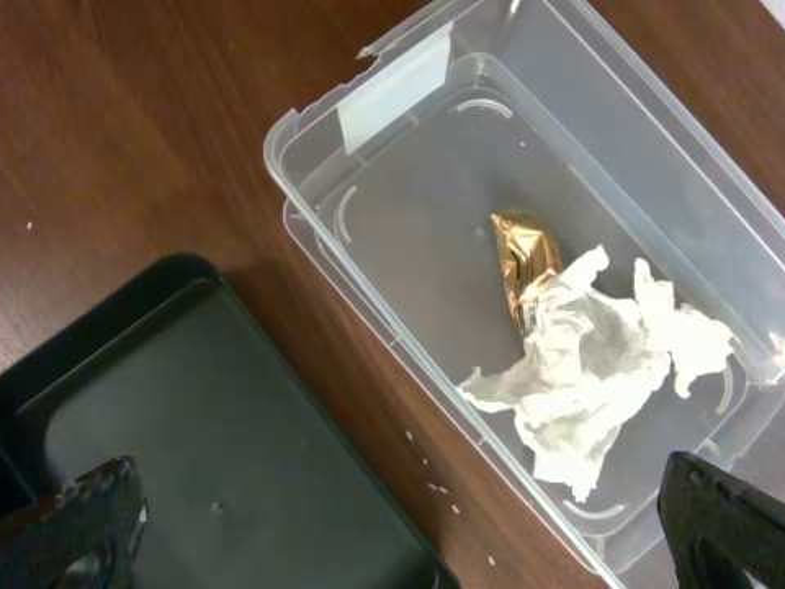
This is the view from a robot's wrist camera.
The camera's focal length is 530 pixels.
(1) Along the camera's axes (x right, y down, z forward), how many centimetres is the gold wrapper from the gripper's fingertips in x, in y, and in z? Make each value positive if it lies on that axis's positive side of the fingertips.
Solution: 7.6, -6.5, 23.8
